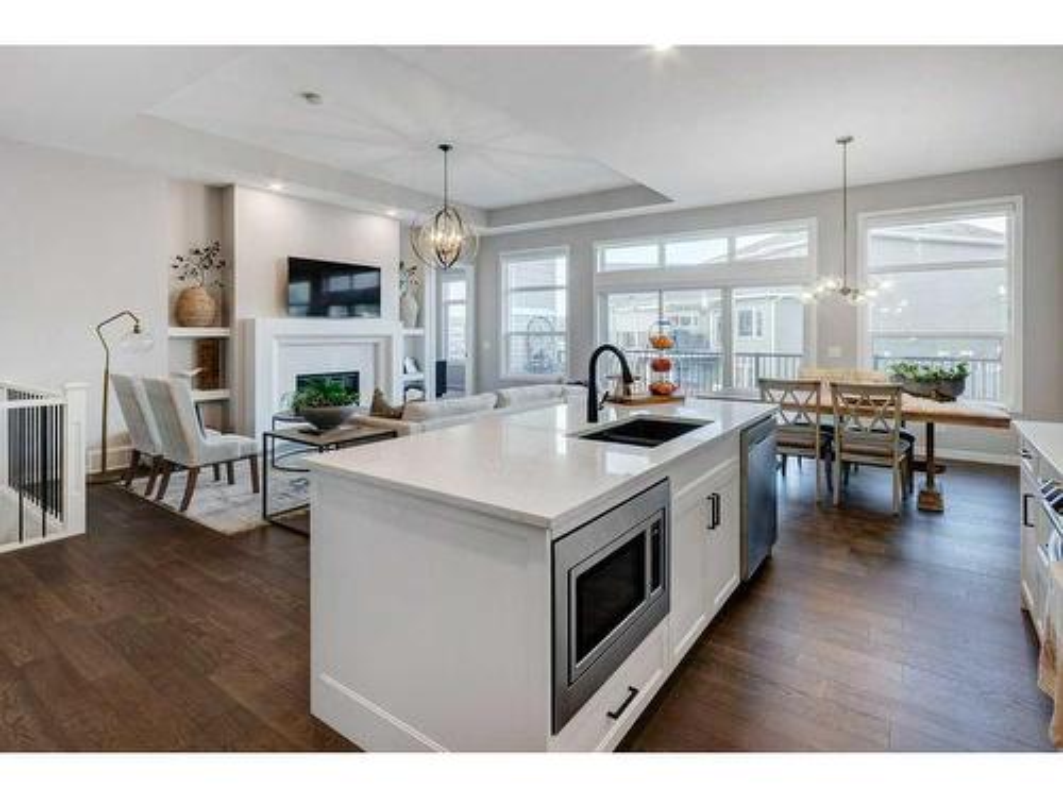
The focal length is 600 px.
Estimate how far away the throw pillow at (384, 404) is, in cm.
423.4
